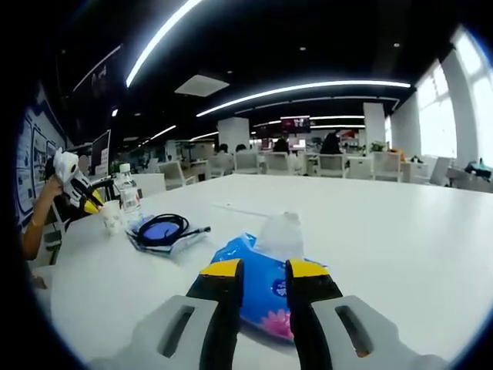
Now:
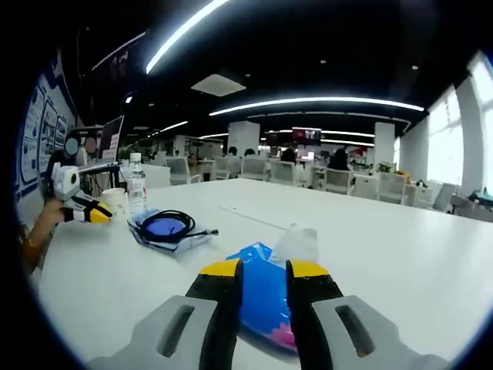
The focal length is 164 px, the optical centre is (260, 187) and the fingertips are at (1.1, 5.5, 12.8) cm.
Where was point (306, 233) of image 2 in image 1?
[287, 218]
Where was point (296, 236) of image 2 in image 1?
[279, 222]
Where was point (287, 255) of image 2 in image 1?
[272, 242]
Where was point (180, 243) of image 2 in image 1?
[175, 244]
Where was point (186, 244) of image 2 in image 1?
[180, 244]
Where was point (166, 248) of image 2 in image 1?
[163, 251]
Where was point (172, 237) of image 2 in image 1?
[167, 240]
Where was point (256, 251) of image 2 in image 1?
[241, 242]
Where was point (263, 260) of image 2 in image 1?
[249, 251]
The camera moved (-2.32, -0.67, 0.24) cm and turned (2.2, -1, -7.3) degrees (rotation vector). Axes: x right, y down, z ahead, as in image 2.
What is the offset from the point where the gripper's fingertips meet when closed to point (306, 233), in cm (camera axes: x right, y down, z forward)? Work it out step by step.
In image 1: (287, 218)
Lens distortion: too large to triangulate
Estimated depth ≈ 16.0 cm
Right of the camera ≈ 4.7 cm
Down from the camera ≈ 4.8 cm
From the fingertips = (right, down, depth) − fingertips = (4.7, 4.8, 16.0) − (1.1, 5.5, 12.8) = (3.6, -0.7, 3.2) cm
Would closing now pinch that exact spot? no
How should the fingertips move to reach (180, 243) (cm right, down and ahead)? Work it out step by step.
In image 1: (175, 244)
Lens distortion: too large to triangulate
Estimated depth ≈ 26.1 cm
Right of the camera ≈ -14.6 cm
Down from the camera ≈ 10.1 cm
From the fingertips = (right, down, depth) − fingertips = (-14.6, 10.1, 26.1) − (1.1, 5.5, 12.8) = (-15.7, 4.6, 13.3) cm
Would closing now pinch that exact spot? no
